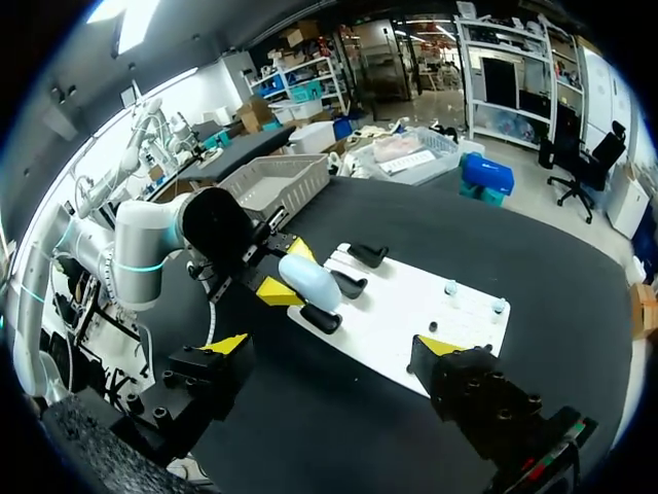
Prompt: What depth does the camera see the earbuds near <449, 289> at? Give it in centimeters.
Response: 26.7

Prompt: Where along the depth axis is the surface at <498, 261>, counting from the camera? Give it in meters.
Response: 0.279

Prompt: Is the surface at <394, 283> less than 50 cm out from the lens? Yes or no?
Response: Yes

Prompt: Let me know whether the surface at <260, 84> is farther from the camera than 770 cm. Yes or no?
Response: No

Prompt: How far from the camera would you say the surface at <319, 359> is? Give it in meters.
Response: 0.269

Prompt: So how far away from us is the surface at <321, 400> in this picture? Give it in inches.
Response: 9.1

